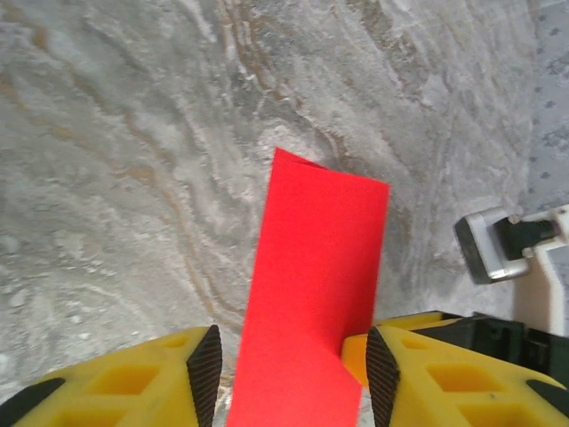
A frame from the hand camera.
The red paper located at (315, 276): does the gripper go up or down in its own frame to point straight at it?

down

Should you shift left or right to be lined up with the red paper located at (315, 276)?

right

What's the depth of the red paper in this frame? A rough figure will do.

20 centimetres

